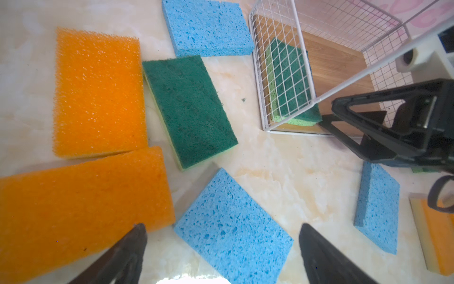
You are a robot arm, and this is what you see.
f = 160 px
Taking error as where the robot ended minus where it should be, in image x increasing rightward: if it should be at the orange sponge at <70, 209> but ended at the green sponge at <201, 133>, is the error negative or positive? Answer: Positive
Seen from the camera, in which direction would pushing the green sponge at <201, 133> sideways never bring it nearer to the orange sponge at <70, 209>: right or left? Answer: Right
